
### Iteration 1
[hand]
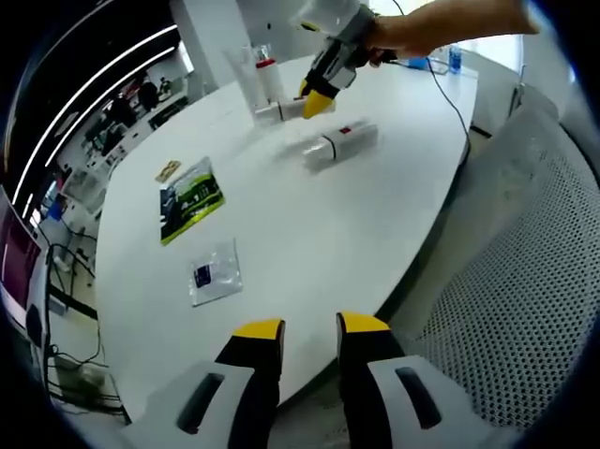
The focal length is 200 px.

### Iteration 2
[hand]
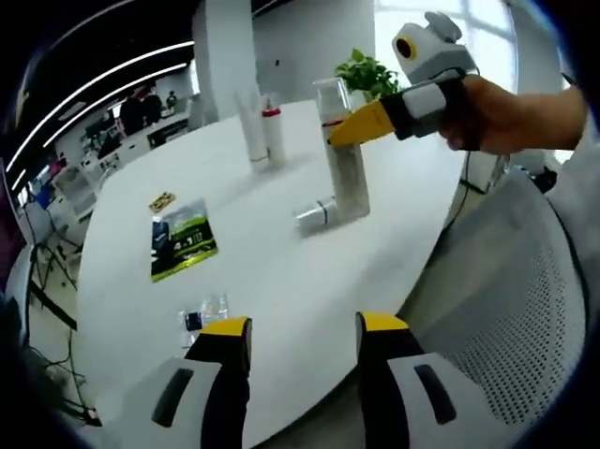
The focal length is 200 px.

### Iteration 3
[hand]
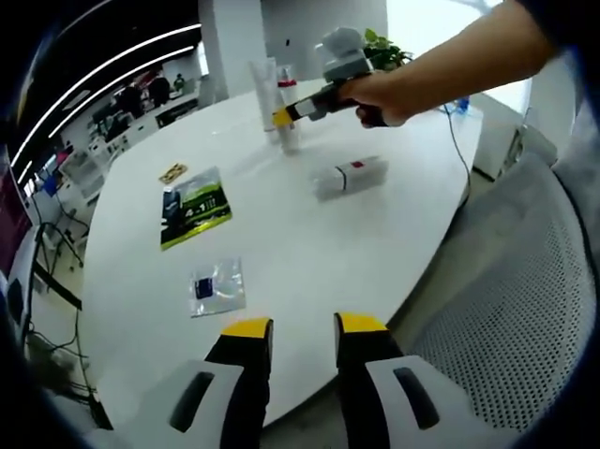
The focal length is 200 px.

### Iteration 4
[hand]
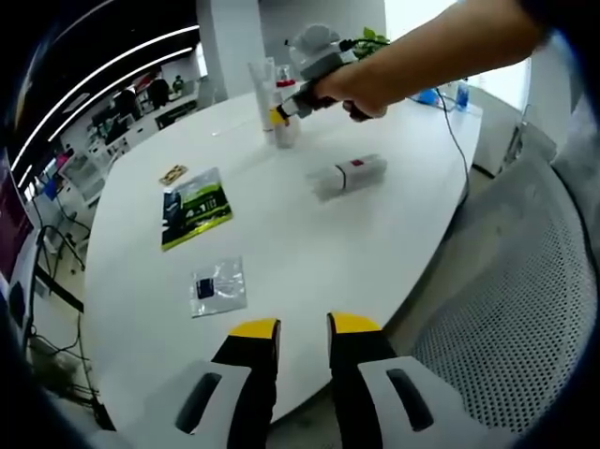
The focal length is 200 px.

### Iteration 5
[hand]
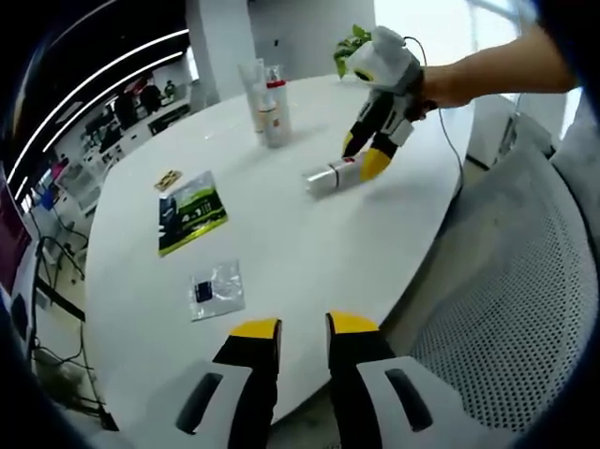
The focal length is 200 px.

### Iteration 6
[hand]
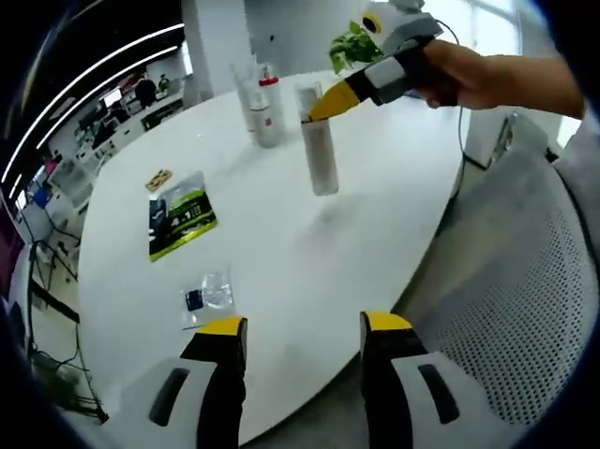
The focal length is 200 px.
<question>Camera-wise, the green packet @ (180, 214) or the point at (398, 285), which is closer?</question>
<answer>The point at (398, 285).</answer>
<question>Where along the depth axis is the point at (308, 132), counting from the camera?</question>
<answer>0.177 metres.</answer>
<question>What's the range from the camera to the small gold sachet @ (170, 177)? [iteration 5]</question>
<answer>0.367 metres.</answer>
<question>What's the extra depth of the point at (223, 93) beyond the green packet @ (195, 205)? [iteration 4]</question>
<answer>1.886 metres.</answer>
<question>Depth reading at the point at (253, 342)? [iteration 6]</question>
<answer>0.151 metres.</answer>
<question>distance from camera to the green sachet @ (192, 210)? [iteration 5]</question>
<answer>0.273 metres.</answer>
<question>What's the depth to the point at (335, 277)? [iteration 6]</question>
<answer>0.188 metres.</answer>
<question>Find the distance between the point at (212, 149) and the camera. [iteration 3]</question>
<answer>0.412 metres.</answer>
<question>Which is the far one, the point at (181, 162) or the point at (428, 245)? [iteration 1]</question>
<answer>The point at (181, 162).</answer>
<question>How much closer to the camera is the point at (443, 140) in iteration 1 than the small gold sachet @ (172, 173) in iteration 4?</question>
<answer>0.122 metres.</answer>
